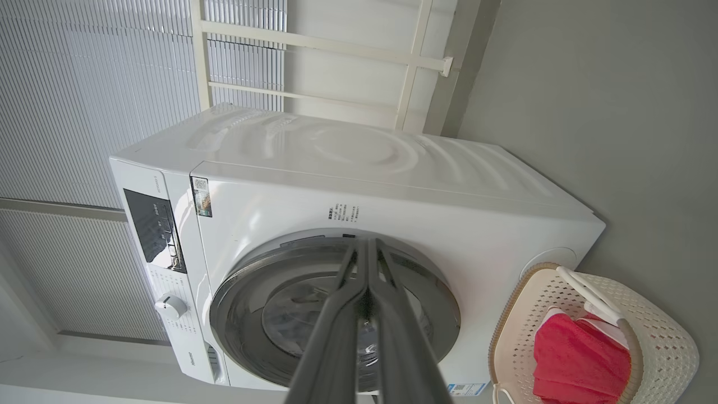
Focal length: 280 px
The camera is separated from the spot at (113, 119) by 1.404 meters.
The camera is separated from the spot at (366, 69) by 1.303 meters.
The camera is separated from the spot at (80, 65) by 1.268 meters.
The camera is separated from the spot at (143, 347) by 2.197 meters.
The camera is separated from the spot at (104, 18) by 1.179 meters.
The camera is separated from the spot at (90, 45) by 1.227 meters.
